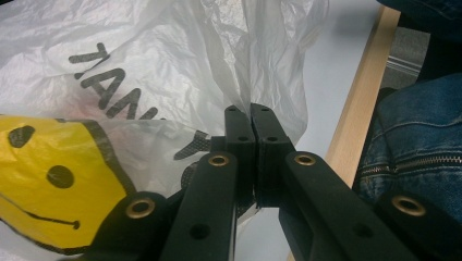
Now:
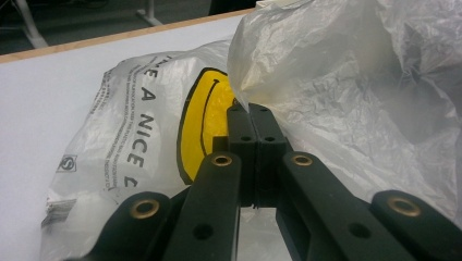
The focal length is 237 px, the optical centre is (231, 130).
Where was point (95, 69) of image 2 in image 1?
out of view
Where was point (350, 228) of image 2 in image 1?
on the gripper
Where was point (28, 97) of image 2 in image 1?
out of view
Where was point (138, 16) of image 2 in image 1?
out of view
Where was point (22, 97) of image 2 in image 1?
out of view
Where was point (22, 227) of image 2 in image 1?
out of view
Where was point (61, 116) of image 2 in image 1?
out of view
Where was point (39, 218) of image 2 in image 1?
out of view
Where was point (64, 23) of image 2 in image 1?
out of view
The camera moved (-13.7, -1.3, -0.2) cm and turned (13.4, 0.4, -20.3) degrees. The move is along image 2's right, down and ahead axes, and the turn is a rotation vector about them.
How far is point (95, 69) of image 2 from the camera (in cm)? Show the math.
Same point in image 1: out of view, so can't triangulate
Depth ≈ 33.0 cm
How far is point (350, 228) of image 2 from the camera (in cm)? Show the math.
Same point in image 1: it moves with the camera, so can't triangulate
Depth ≈ 5.2 cm
